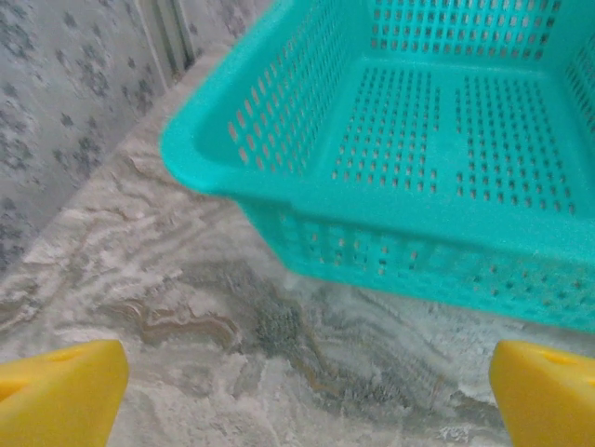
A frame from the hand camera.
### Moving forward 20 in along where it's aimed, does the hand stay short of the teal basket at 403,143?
no

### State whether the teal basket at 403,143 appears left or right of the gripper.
right

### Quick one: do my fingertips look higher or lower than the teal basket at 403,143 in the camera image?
lower

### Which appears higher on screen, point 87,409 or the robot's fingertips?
the robot's fingertips

